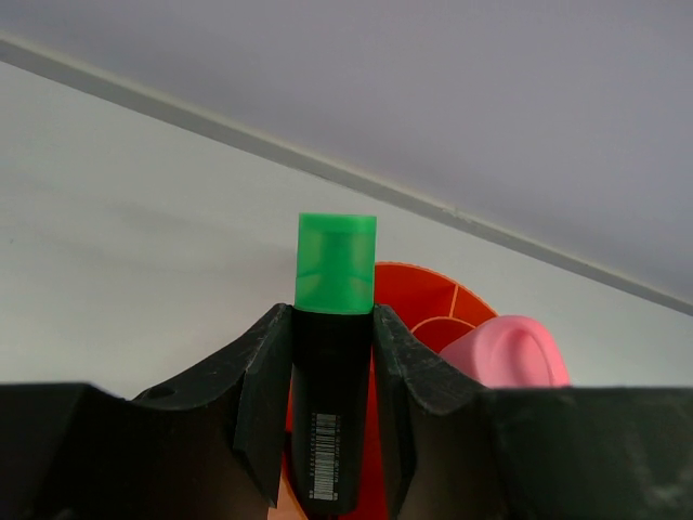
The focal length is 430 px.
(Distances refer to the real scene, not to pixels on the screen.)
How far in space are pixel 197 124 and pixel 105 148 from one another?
87mm

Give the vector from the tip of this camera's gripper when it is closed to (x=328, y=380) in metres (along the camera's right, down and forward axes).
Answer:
(-0.001, 0.021, -0.013)

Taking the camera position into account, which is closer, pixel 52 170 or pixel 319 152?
pixel 52 170

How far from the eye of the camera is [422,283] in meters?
0.233

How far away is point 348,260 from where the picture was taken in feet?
0.437

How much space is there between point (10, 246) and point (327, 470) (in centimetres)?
22.6

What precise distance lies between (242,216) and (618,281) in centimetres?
44.7

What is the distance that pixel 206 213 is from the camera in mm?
308

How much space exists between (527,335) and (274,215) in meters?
0.233

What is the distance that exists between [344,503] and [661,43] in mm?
371

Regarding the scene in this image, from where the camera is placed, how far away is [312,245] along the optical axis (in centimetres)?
13.5

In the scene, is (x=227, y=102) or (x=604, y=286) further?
(x=604, y=286)

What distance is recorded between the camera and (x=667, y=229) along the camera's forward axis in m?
0.457

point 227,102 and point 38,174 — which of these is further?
point 227,102

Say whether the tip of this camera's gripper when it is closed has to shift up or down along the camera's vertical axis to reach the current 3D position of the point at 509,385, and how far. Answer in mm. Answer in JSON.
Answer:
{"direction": "down", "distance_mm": 23}

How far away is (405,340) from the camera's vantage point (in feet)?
0.344

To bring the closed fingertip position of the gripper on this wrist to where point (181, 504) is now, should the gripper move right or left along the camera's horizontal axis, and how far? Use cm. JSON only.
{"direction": "left", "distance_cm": 1.6}

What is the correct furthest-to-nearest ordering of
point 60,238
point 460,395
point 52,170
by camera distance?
point 52,170 → point 60,238 → point 460,395

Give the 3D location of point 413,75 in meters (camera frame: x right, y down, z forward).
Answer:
(0.051, -0.154, 0.340)

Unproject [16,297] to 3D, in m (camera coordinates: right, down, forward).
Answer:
(-0.182, 0.017, 0.229)

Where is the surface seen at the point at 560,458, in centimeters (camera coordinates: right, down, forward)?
(1.5, 1.4, 3.1)

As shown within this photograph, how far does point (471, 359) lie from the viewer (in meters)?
0.142

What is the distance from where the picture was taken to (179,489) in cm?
5.5

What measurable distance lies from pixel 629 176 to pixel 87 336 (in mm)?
466

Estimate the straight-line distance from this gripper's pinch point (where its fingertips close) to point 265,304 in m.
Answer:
0.149

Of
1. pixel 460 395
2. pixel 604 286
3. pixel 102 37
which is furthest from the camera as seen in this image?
pixel 604 286

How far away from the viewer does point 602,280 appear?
0.490m
